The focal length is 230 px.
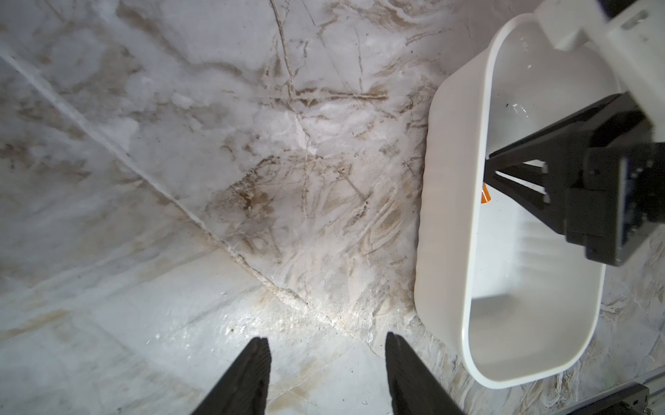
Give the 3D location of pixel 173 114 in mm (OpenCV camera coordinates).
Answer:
(-98, -60, 147)

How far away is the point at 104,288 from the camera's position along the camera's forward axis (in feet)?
0.46

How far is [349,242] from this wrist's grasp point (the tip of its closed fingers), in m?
0.10

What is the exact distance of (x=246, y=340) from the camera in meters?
0.17

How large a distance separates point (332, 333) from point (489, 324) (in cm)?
17.5

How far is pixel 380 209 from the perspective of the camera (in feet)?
0.66

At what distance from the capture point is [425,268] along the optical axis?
0.643 ft

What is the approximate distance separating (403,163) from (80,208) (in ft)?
0.74

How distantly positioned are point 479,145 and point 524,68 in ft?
0.32

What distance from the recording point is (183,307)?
6.07 inches

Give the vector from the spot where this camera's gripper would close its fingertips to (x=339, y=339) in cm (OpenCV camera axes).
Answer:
(0.9, 4.6, 10.0)

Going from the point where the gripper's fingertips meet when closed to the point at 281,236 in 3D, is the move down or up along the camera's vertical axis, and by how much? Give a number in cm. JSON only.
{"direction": "up", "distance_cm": 3.6}

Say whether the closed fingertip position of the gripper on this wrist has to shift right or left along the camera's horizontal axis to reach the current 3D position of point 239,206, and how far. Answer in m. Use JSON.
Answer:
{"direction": "left", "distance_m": 0.062}

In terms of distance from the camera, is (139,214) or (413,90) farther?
(413,90)

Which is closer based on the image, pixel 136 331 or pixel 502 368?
pixel 136 331

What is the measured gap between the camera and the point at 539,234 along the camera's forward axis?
0.24 metres

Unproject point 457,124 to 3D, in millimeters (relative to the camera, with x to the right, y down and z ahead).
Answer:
(92, -62, 168)

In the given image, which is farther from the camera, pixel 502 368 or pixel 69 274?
pixel 502 368

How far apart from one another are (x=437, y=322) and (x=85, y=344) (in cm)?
22.9

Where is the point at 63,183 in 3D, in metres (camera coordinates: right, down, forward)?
(-0.148, -0.018, 0.131)

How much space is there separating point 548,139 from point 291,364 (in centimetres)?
22.8

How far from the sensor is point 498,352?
219 millimetres

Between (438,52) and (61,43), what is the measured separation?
0.873 ft

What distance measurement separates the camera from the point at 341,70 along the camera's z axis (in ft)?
0.60

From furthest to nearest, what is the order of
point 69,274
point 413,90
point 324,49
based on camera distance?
point 413,90, point 324,49, point 69,274

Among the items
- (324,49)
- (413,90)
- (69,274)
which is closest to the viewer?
(69,274)

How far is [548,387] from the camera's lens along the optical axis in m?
0.31
